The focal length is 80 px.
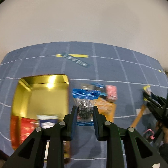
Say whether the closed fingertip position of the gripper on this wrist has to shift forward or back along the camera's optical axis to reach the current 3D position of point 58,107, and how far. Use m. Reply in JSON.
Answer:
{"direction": "forward", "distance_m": 0.086}

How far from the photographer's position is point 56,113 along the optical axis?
20.4 centimetres

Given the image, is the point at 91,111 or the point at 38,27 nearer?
the point at 91,111

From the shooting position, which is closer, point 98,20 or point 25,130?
point 25,130

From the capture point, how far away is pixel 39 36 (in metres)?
0.339

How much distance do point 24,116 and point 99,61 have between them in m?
0.348

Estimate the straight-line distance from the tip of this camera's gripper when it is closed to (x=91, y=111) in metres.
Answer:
0.020

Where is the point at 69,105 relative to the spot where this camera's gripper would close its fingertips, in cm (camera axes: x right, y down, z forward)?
(-4.3, 2.1, 9.2)

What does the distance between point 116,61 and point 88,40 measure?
0.186m

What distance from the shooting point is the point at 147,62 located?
0.360 metres

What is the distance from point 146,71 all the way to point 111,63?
0.206m

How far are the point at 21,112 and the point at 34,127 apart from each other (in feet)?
0.250

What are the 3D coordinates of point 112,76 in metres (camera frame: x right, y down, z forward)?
(0.106, -0.026, 0.281)

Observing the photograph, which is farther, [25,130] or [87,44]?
[87,44]

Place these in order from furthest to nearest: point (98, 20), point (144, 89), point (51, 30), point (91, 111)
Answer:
point (51, 30) → point (98, 20) → point (144, 89) → point (91, 111)

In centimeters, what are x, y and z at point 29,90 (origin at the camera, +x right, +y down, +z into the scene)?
(-19.2, 2.1, 23.3)

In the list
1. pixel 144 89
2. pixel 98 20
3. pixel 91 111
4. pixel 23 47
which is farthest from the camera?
pixel 23 47

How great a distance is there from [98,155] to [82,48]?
1.384 feet

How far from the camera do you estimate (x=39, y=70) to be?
0.281 meters

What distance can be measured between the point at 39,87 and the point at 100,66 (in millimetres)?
235

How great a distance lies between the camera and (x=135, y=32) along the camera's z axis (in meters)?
0.298

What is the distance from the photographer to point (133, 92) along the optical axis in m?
0.254

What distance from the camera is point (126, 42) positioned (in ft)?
1.182

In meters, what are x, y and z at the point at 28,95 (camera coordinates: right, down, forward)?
(-0.191, 0.036, 0.224)

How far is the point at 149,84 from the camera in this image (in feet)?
0.913

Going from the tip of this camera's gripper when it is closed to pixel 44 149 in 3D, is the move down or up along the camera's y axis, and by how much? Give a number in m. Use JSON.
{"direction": "down", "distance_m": 0.017}

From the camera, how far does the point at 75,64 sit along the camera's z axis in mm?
301
